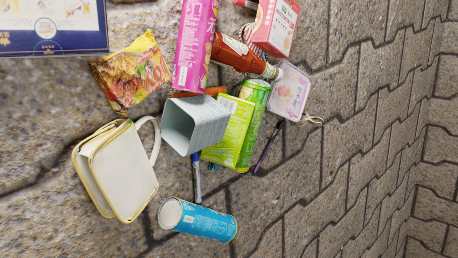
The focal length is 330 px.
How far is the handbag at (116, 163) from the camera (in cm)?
60.2
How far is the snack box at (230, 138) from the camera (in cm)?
73.5
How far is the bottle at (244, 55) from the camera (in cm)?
72.3
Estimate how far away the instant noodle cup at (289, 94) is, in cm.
89.4
